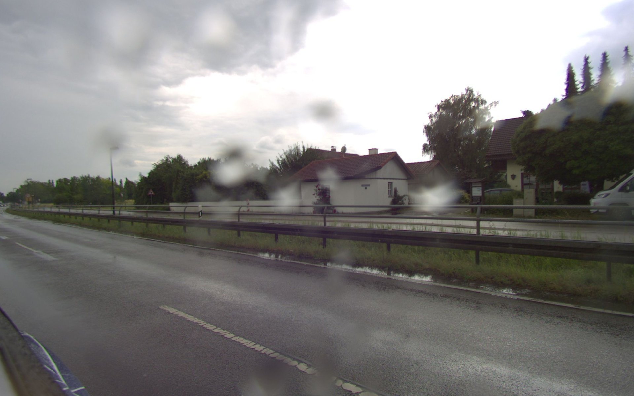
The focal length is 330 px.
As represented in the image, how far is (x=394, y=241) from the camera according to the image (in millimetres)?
7277

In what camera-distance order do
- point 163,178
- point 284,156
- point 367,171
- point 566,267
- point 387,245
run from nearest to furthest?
point 566,267
point 387,245
point 367,171
point 284,156
point 163,178

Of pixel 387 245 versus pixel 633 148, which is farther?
pixel 633 148

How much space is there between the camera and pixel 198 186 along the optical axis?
110 ft

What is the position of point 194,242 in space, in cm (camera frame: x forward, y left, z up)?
(1214, 432, -162)

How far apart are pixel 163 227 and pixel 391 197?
17921mm

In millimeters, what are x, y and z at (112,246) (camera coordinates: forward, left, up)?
(11617, 7026, -1702)

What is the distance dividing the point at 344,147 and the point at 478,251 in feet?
138

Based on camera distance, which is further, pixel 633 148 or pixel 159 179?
pixel 159 179

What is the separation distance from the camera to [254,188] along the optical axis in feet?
99.8

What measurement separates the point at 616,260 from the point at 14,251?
15.1 m

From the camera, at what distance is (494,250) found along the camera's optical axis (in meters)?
6.06

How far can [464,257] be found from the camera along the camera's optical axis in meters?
7.32

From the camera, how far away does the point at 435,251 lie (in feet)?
26.1

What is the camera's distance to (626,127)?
15.5 meters

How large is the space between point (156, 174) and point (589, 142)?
45.0 m

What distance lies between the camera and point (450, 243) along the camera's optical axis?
661 centimetres

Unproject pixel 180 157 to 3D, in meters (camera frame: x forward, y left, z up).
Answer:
(51.80, 20.66, 5.96)

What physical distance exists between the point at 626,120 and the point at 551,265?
14970 millimetres

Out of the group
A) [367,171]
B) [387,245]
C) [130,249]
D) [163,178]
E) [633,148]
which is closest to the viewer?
[387,245]

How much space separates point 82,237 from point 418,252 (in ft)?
48.0

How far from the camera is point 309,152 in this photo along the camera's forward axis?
3498cm
